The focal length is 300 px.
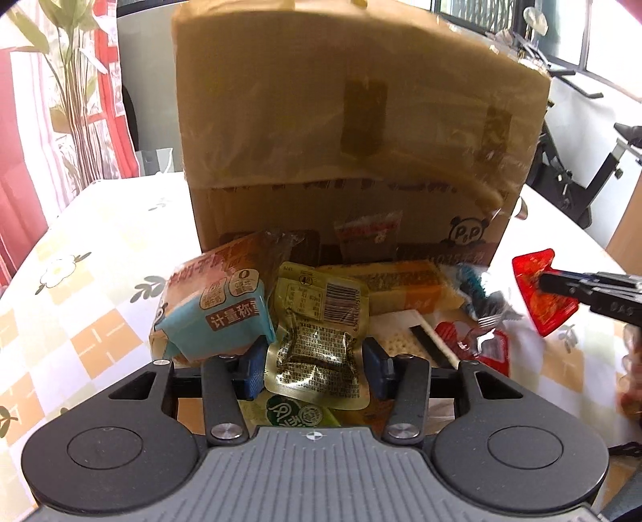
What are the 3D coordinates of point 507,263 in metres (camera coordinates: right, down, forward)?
(0.227, -0.010, 0.302)

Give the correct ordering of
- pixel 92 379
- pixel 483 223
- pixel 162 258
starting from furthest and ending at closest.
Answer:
pixel 162 258 > pixel 483 223 > pixel 92 379

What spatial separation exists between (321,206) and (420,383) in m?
0.16

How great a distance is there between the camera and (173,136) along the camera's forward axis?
1198mm

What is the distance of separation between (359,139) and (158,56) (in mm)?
1347

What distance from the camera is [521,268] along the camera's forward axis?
23.2 cm

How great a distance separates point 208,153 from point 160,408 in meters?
0.16

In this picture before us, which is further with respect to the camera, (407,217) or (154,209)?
(154,209)

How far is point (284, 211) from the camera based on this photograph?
0.21m

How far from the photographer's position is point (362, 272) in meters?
0.23

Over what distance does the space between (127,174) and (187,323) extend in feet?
2.24

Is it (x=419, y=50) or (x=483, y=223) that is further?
(x=483, y=223)

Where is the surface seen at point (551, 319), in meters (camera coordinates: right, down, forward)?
(0.219, 0.044, 0.213)

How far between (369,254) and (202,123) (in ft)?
0.53

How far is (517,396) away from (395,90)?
0.591 feet

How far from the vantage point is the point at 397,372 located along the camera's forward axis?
0.330 ft

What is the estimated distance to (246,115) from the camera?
16.5cm

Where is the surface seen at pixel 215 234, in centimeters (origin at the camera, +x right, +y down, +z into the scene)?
(-7.7, -2.9, 22.2)

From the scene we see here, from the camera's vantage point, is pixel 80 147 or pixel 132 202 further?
pixel 80 147

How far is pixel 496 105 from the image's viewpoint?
17.0cm

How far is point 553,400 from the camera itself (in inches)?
6.67

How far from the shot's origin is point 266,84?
154 millimetres

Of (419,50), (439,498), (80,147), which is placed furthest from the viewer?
(80,147)
